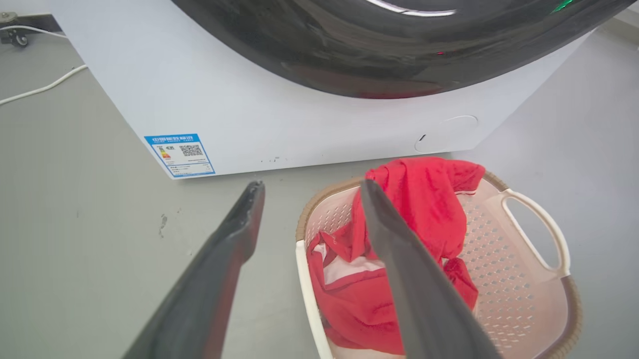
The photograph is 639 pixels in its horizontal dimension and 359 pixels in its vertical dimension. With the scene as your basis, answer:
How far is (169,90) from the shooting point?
0.28m

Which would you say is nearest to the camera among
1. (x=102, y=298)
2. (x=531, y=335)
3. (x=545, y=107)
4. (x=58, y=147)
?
(x=531, y=335)

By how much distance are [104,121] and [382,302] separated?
676 mm

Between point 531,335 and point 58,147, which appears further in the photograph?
point 58,147

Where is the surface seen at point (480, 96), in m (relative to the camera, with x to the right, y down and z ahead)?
(0.262, -0.121, 0.386)

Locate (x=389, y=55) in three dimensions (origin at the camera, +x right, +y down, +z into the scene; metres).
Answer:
(0.072, -0.116, 0.243)

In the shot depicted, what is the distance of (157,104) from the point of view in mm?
290

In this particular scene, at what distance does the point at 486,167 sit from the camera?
0.56 m

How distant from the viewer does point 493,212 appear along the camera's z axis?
0.35 meters

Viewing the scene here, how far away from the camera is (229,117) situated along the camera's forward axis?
33.0 cm

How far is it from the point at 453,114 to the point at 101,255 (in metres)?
0.64

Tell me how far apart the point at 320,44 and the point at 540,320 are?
401 mm

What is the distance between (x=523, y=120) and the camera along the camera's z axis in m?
0.66

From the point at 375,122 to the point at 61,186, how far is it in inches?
23.52

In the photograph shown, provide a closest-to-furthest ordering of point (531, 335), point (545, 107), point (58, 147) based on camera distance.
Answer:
point (531, 335), point (58, 147), point (545, 107)

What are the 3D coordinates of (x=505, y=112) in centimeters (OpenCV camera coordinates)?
(34.9, -10.9, 44.3)

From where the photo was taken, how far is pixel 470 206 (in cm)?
37.6

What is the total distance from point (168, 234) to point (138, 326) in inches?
5.50

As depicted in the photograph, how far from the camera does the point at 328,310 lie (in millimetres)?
306

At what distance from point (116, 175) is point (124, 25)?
0.37 metres

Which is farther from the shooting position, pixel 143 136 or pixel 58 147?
pixel 58 147

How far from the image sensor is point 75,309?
1.132 ft

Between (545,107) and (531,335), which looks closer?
(531,335)
